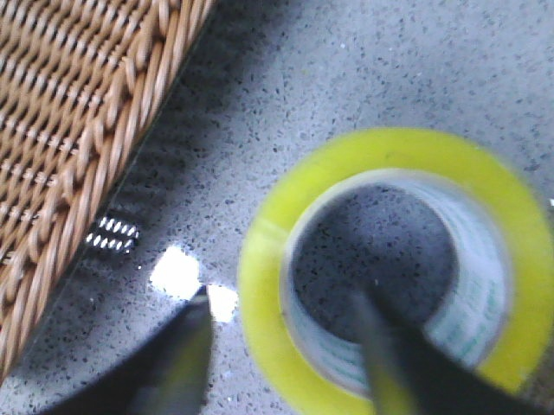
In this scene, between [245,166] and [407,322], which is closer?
[407,322]

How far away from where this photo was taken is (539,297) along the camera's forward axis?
141 millimetres

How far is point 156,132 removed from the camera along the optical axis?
196 mm

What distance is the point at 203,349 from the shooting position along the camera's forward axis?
9.5 centimetres

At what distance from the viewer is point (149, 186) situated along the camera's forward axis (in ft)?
0.643

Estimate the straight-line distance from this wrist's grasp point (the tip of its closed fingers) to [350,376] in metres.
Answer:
0.051

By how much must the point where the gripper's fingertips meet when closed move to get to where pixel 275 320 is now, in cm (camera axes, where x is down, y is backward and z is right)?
(1.0, -2.7, -0.2)

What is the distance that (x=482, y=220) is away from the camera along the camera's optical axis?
147 millimetres

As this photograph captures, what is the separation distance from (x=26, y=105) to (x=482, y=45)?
203 millimetres

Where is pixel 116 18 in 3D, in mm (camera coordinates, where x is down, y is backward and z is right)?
(-78, -185, -71)

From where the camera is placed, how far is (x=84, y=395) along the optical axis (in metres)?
0.070

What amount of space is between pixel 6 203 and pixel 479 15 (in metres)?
0.223

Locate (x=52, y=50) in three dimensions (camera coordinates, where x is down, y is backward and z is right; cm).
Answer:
(-6.4, -18.5, -9.9)

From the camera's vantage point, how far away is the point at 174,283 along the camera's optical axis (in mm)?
195

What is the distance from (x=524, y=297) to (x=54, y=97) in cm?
19.9

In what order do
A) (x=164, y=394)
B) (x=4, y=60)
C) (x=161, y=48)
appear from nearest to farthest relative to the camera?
(x=164, y=394)
(x=161, y=48)
(x=4, y=60)

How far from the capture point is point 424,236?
19.1 centimetres

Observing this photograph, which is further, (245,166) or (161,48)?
(245,166)

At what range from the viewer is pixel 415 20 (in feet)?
0.633

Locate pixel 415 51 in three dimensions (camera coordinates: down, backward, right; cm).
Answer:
(-6.7, -19.3, 6.1)

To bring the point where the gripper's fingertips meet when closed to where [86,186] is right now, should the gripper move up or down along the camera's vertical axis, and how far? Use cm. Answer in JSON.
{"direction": "up", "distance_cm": 3.6}

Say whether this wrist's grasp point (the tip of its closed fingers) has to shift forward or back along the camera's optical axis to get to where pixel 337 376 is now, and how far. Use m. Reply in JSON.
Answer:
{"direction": "forward", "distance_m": 0.030}

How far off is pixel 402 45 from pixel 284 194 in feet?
0.323

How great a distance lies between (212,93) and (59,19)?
71mm

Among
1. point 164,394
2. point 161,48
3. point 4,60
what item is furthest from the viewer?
point 4,60

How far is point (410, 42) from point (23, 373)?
0.234 m

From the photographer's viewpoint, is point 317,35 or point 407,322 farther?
point 317,35
